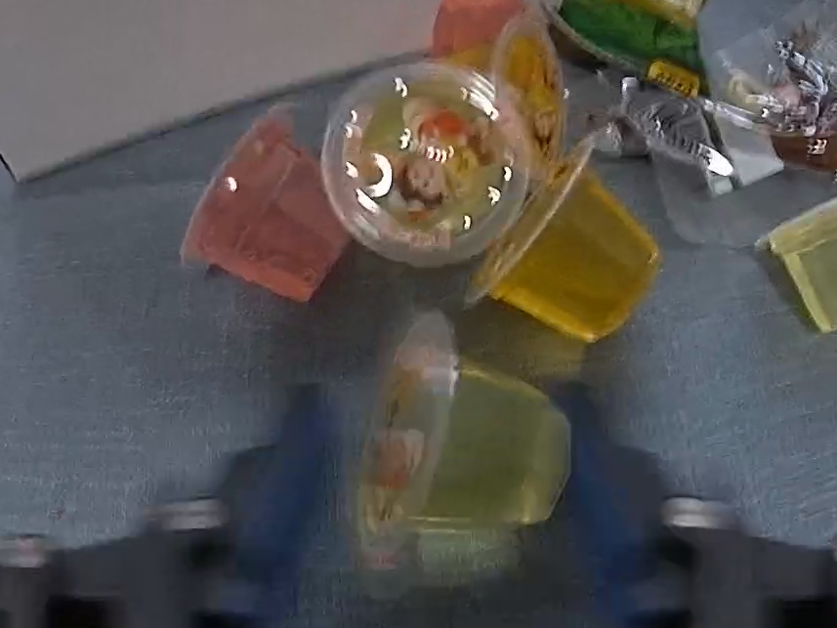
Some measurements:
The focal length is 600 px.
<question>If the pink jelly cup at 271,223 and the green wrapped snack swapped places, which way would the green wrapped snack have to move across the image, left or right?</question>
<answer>Left.</answer>
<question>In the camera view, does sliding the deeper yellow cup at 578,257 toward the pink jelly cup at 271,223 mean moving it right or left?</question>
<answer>Left.</answer>
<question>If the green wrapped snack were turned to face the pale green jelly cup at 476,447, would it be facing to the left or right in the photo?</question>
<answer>Left.</answer>
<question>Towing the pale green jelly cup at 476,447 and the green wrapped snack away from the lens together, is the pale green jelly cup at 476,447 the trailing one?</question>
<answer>Yes.</answer>
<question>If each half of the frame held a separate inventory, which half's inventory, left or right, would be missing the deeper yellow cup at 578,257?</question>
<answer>Left.</answer>
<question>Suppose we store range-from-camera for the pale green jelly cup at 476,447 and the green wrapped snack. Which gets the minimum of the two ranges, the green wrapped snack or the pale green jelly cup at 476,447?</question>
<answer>The pale green jelly cup.</answer>
